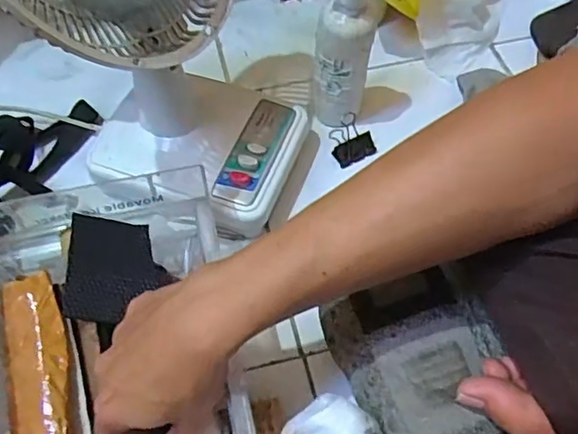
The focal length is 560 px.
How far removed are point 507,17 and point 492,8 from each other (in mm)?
22

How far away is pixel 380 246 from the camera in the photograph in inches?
11.55

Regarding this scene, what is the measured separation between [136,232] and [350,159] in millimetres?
220

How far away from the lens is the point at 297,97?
23.76 inches

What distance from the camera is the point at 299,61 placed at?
0.62 metres

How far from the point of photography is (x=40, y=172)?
21.76 inches

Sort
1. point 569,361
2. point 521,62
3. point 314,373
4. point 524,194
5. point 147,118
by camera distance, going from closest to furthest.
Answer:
point 524,194, point 569,361, point 314,373, point 147,118, point 521,62

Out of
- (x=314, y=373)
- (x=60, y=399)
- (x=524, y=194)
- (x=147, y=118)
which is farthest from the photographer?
(x=147, y=118)

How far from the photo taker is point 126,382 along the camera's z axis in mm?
317

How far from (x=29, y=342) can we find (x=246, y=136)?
241mm

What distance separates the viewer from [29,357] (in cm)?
37.8

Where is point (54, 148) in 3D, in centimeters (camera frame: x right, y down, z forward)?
(-23.5, -6.9, 56.6)

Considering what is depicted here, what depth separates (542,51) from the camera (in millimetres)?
607

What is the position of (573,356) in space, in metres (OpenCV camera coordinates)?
(0.160, 0.078, 0.316)

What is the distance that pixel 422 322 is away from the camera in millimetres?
397

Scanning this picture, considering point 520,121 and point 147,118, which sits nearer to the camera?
point 520,121

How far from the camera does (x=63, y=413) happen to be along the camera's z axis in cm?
36.5

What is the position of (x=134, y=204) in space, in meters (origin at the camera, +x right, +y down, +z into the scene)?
(-0.122, -0.010, 0.445)

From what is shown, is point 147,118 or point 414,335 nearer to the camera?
point 414,335

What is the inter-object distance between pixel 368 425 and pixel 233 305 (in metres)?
0.14

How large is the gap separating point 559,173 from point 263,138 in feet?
0.90

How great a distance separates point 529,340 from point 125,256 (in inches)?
11.40

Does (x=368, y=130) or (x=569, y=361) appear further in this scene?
(x=368, y=130)
